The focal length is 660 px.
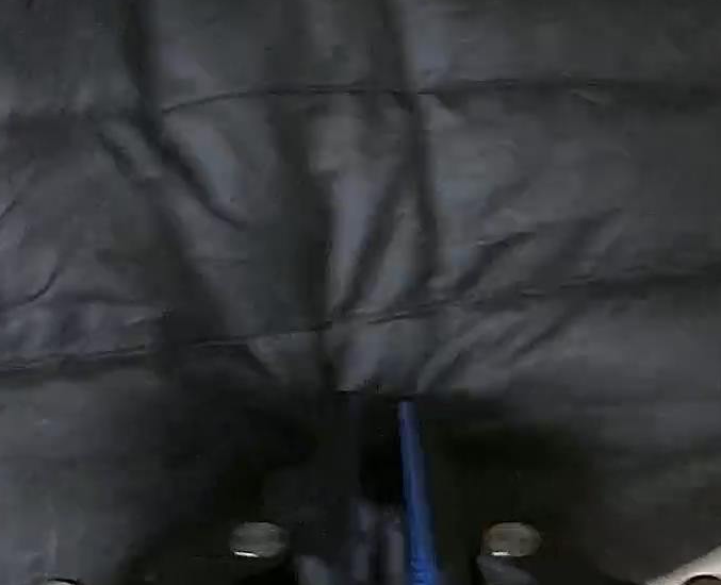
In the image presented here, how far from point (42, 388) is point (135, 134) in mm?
52

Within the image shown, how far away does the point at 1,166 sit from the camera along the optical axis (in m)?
0.11

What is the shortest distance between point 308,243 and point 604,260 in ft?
0.20

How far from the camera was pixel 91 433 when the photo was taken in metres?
0.11

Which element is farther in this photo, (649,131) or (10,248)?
(649,131)

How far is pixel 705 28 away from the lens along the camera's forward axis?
0.14 meters

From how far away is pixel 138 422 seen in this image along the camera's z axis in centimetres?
11.1

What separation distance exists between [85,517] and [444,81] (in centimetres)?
11.0

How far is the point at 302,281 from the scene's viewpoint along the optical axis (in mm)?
121

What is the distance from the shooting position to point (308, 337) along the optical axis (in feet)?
0.39

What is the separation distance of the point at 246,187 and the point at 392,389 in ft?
0.15

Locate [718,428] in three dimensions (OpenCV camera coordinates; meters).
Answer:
(0.080, 0.032, 0.129)

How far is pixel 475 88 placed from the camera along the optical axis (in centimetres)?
13.2

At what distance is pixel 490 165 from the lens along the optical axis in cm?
13.0

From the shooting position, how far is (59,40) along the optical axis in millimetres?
120

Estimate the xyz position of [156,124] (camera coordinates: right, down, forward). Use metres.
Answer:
(-0.040, -0.032, 0.120)

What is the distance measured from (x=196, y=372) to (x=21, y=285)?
37 millimetres

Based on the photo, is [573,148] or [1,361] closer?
[1,361]

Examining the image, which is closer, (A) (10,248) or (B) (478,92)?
(A) (10,248)

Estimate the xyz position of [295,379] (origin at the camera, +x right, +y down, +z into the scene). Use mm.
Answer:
(-12, 16, 118)
